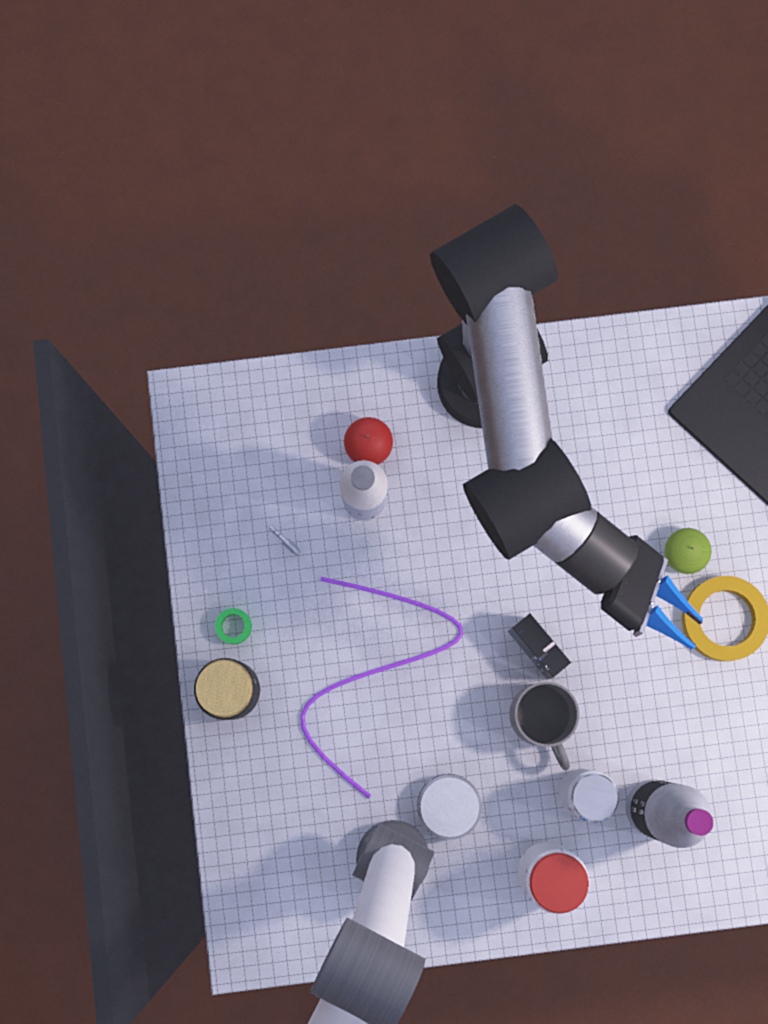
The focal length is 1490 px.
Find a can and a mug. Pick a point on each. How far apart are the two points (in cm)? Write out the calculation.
Can: at (449, 806), depth ≈ 196.8 cm
Mug: at (545, 717), depth ≈ 201.5 cm
Offset across the image ≈ 17.2 cm
Depth offset = 201.5 − 196.8 = 4.7 cm
Total distance = √(offset across the image² + depth offset²) = √(17.2² + 4.7²) = 17.8 cm
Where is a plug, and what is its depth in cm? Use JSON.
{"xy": [286, 542], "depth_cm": 204.1}
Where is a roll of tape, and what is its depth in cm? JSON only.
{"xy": [753, 605], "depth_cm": 201.6}
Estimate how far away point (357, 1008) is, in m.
1.320
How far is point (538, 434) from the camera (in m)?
1.608
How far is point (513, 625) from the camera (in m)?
2.036
